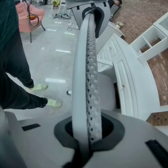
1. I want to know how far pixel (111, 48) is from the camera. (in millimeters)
Approximately 552 millimeters
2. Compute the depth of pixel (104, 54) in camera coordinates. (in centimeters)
Approximately 68.7 centimeters
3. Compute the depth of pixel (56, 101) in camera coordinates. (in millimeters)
Approximately 781 millimeters
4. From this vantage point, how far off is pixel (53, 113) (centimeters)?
Approximately 74.8 centimeters
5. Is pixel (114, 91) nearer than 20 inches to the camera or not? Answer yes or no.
No
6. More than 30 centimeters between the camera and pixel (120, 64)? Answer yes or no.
Yes
